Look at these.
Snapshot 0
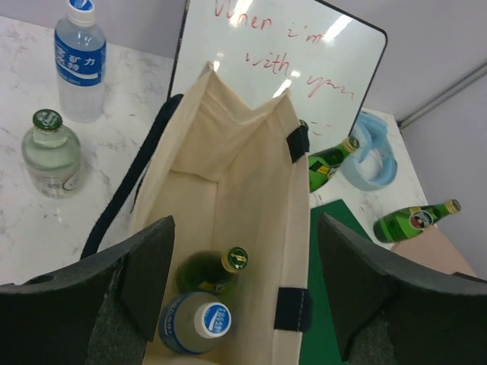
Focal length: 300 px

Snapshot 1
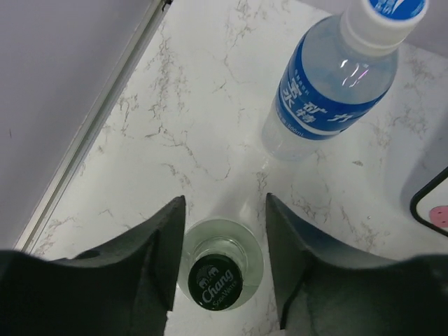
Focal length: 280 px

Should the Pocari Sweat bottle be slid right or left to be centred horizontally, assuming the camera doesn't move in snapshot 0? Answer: Right.
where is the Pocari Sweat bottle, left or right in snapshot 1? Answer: Right.
